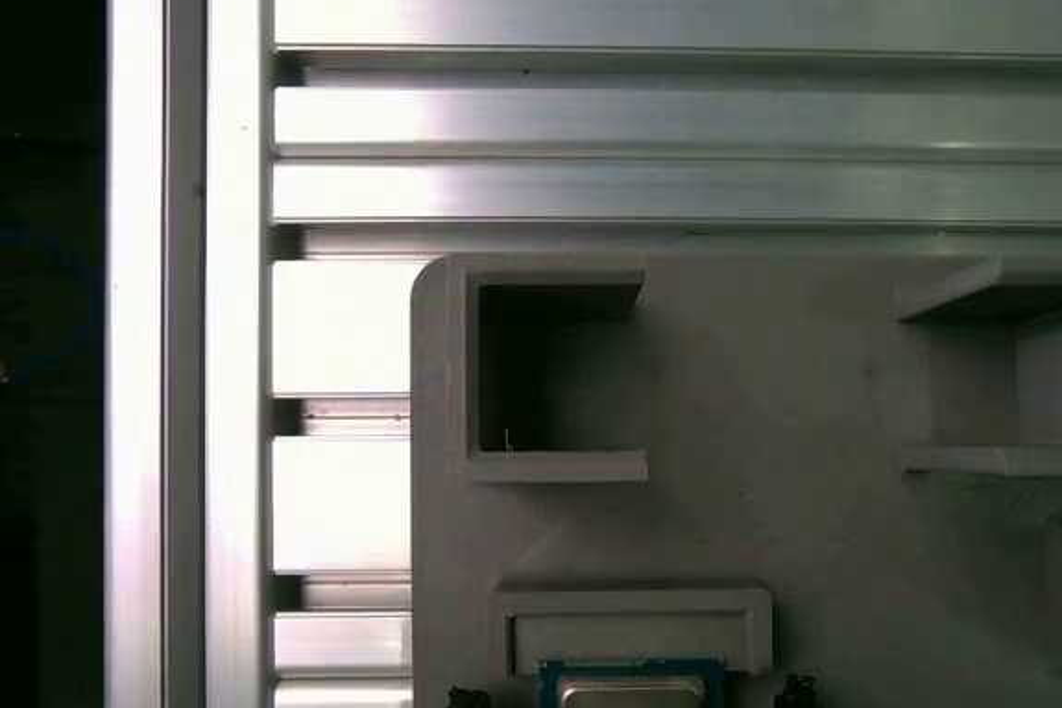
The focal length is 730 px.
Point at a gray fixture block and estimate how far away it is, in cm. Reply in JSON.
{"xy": [1053, 354], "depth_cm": 14.9}
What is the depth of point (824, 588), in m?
0.161
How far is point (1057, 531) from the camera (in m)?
0.162
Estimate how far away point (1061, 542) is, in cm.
16.2
